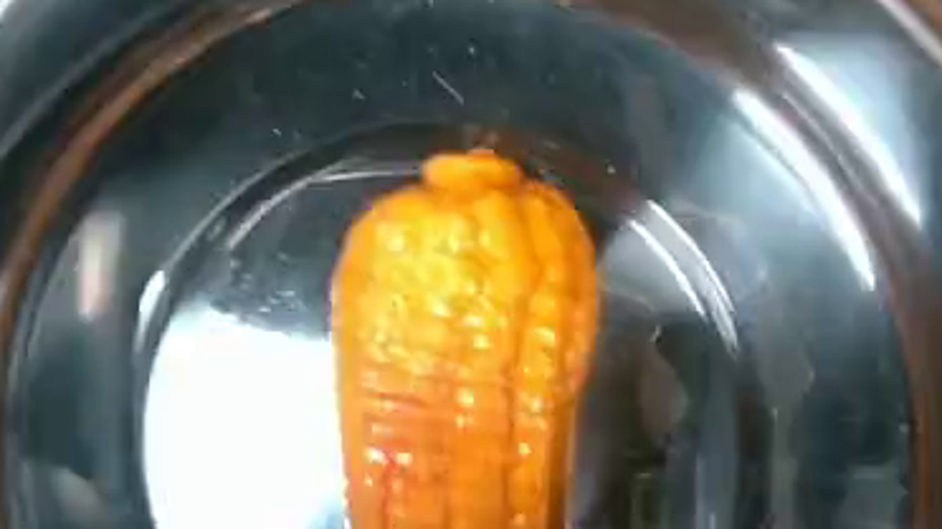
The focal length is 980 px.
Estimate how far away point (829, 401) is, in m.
0.208
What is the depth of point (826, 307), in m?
0.214
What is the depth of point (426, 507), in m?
0.149
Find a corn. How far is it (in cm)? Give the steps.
Position in the image: (462, 499)
Edge pixels: (345, 513), (565, 513)
Apparent size = 565 − 345 = 220 px
Physical size ≈ 3.5 cm
Distance from the camera = focal length × physical size / apparent size = 980 × 3.5 / 220 = 15.6 cm
